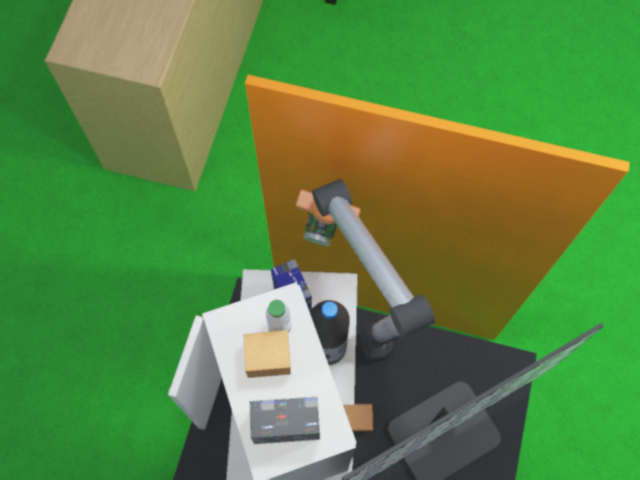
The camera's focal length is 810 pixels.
**What's the depth to the box at (284, 420)?
[A] 2.06 m
[B] 1.38 m**
B

**How far from the camera would you say the monitor at (463, 436) is?
[A] 1.83 m
[B] 3.55 m**
A

**Give the depth of the bottle at (278, 316) relative to the camera.
[A] 2.26 m
[B] 1.41 m**
B

**Camera distance of point (294, 393)?
[A] 1.47 m
[B] 0.68 m
[C] 2.16 m
[D] 1.00 m**
A

**So how far away from us is point (513, 286) in this picture?
[A] 6.43 m
[B] 3.17 m
[C] 4.52 m
[D] 2.23 m**
D

**How big is the depth gap between point (399, 427) and point (200, 334)?
[A] 0.30 m
[B] 0.57 m**
A

**Quick sanity check: point (151, 164) more than 2 m out from the camera?
[A] No
[B] Yes**
B

**Quick one: depth of point (353, 406)?
[A] 1.84 m
[B] 1.08 m**
A

